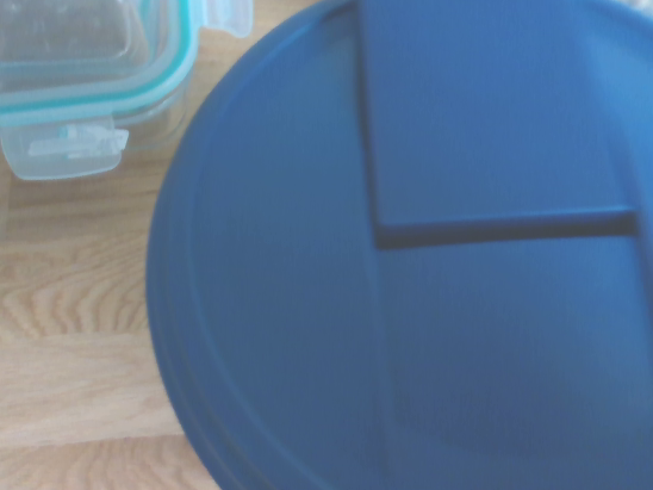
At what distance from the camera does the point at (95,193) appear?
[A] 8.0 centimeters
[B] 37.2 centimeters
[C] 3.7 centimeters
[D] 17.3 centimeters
[B]
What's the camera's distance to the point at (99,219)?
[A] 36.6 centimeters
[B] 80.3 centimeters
[A]
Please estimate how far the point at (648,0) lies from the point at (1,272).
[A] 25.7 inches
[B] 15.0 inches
[B]
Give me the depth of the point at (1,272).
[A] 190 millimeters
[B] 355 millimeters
[B]
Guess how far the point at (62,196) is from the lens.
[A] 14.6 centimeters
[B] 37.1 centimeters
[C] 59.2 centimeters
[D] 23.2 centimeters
[B]
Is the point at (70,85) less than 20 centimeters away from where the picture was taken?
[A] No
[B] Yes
[A]
